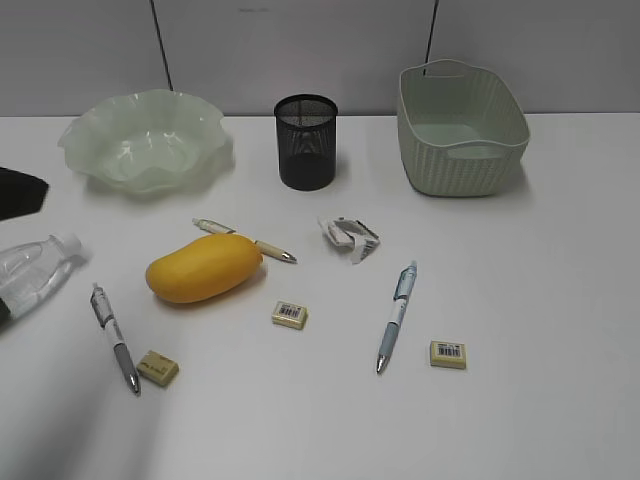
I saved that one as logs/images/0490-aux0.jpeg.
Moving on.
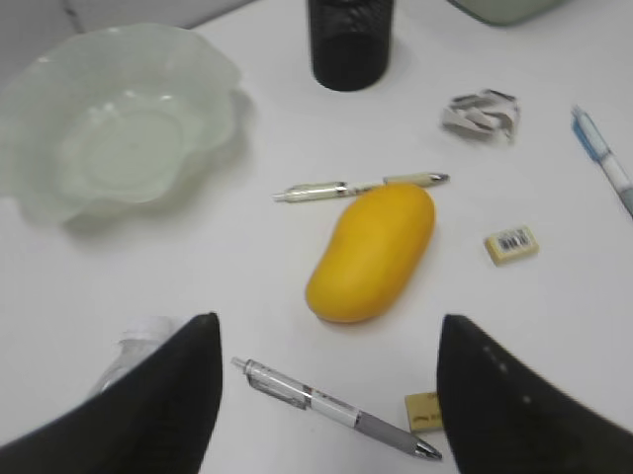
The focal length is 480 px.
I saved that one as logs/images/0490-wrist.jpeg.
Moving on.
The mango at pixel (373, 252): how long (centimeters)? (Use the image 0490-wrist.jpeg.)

11.1 centimetres

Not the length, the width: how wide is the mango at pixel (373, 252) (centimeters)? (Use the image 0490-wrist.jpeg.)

6.4 centimetres

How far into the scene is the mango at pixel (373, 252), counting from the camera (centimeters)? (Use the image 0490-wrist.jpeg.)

32.3 centimetres

